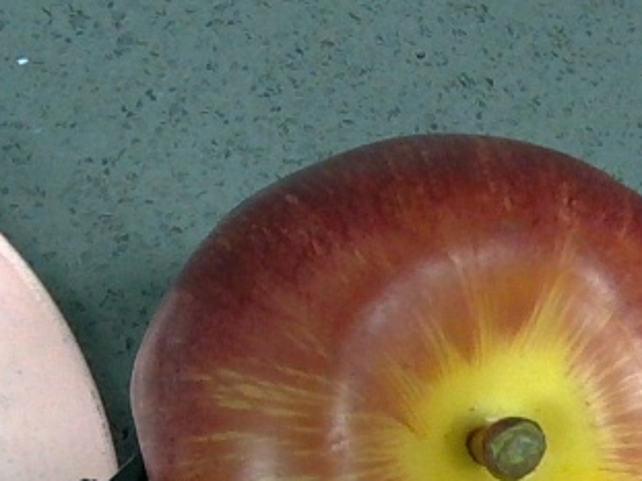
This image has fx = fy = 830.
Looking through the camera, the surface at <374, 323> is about 3 in away.
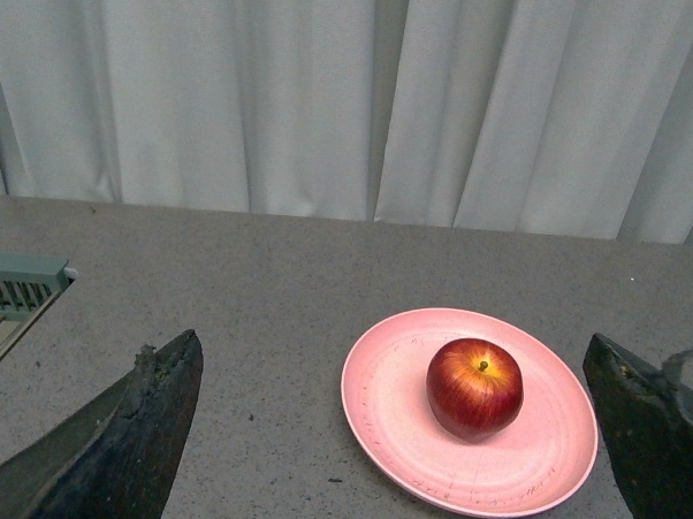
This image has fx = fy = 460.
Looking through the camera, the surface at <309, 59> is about 24 in away.
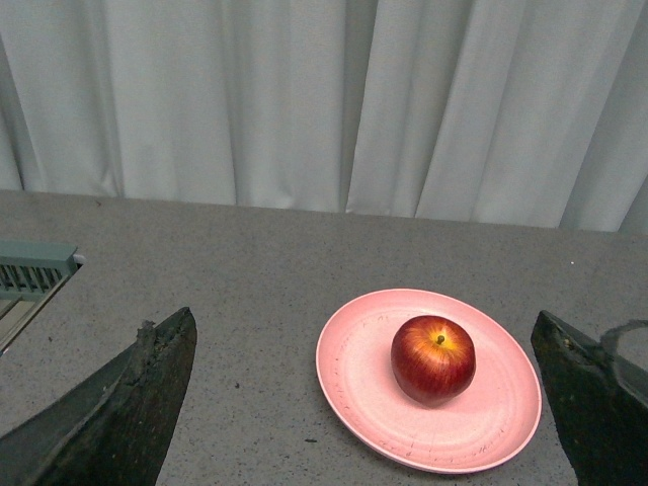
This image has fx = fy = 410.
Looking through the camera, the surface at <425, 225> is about 28 in away.
